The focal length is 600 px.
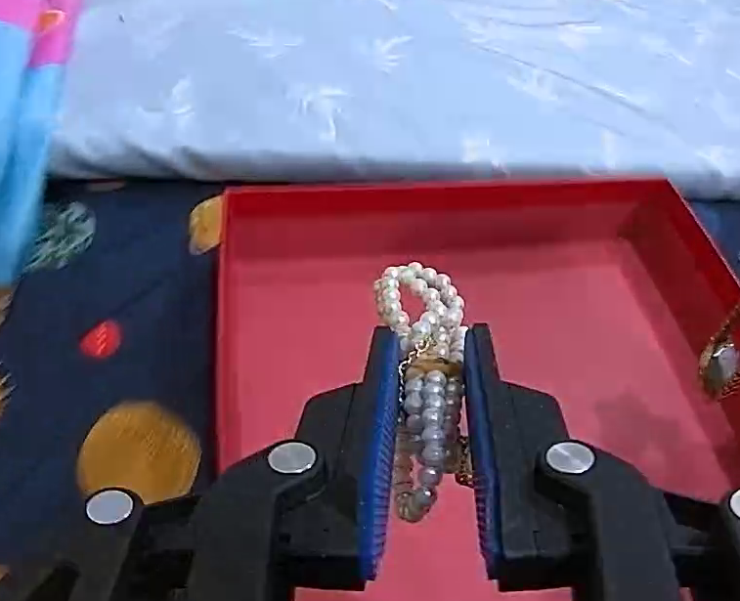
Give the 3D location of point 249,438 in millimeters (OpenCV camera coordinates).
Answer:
(-51, 59, 247)

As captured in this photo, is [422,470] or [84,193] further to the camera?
[84,193]

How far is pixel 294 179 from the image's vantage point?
31.9 cm

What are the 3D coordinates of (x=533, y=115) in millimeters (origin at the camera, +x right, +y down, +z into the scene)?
(102, -115, 354)

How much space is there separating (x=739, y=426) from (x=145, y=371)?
28.4 cm

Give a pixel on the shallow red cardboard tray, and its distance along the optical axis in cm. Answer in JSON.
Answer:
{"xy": [635, 276], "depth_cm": 32.3}

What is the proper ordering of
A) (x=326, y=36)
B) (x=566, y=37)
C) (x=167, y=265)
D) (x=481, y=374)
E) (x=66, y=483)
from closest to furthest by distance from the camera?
(x=481, y=374) → (x=66, y=483) → (x=167, y=265) → (x=326, y=36) → (x=566, y=37)

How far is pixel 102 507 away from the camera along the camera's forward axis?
68mm

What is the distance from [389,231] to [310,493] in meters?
0.23

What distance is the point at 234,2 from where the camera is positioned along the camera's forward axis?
396 mm

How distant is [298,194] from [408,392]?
174mm

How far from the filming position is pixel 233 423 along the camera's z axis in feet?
0.75

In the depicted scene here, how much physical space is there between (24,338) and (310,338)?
0.473ft

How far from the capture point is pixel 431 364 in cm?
12.3

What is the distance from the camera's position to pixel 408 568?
220mm

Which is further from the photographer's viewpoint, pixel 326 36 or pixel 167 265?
pixel 326 36

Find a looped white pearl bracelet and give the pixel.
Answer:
(425, 324)

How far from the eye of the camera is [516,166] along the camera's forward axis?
12.83 inches

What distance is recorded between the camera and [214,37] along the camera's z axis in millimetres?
366
